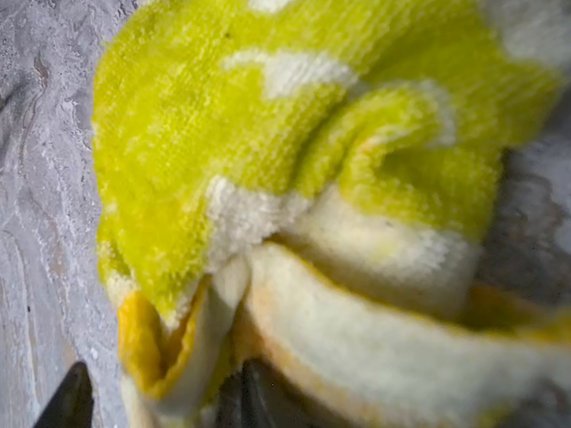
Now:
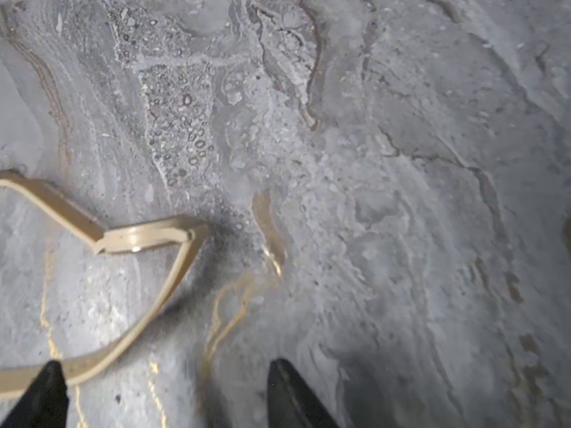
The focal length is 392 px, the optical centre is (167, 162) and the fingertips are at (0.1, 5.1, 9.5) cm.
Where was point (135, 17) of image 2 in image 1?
out of view
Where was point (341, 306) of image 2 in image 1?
[71, 74]
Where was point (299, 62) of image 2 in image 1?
out of view
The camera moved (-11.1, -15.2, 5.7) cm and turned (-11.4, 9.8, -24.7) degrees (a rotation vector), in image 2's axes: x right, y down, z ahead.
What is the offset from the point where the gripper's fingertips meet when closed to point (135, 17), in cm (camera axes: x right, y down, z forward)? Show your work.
In image 1: out of view, so can't triangulate
Depth by eye: about 19.7 cm
Right of the camera: about -1.6 cm
Down from the camera: about -6.8 cm
From the fingertips = (right, down, depth) - fingertips = (-1.6, -6.8, 19.7) - (0.1, 5.1, 9.5) = (-1.7, -11.9, 10.2) cm
Would closing now pinch that exact spot? no
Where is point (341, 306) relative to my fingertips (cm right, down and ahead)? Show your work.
In image 1: (71, 74)
Lens distortion: small
Corrected for the turn = (71, 74) rotated by (11.4, -9.8, 24.7) degrees = (58, -71)
Disparity in y = -71 - 306 = -377 px
Pixels from centre = -71 - 162 = -233 px
Depth = (focal length * move down - pixels from centre * move ahead) / disparity = (392 * (-15.2) - (-233) * 5.7) / (-377) = (-5958.4 - (-1328.1)) / (-377) = -4630.3 / (-377) = 12.3 cm
Right of the camera: about 5.5 cm
Down from the camera: about 4.2 cm
From the fingertips = (right, down, depth) - fingertips = (5.5, 4.2, 12.3) - (0.1, 5.1, 9.5) = (5.4, -0.9, 2.8) cm
Would closing now pinch that exact spot? no
